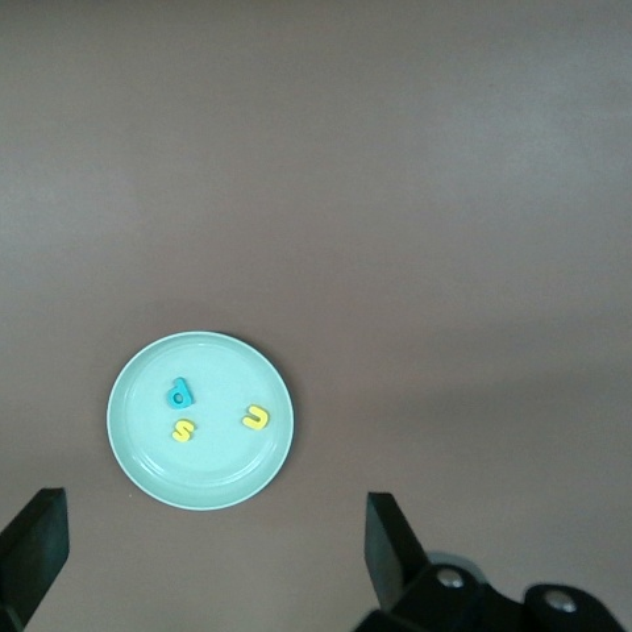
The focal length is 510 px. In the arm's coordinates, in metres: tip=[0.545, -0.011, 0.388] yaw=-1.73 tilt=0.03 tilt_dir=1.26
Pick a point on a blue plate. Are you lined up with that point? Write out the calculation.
Blue plate: pixel (200, 441)
Going straight down, the gripper lands at: (252, 332)
Error right in the picture ≈ -0.058 m
Error up in the picture ≈ -0.122 m
Picture right, in the arm's axes = (cos(yaw), sin(yaw)) = (cos(-1.73), sin(-1.73)) = (-0.159, -0.987)
Picture up, in the arm's axes = (-sin(yaw), cos(yaw)) = (0.987, -0.159)
Move = error right × picture right + error up × picture up = -0.058 × (-0.159, -0.987) + (-0.122) × (0.987, -0.159) = (-0.111, 0.077) m
New position = tip + move = (0.545, -0.011) + (-0.111, 0.077) = (0.434, 0.066) m
Distance to move = √((-0.111)² + 0.077²) = 0.135 m
Lined up (within 0.02 m)? 0.135 ≥ 0.02, so no
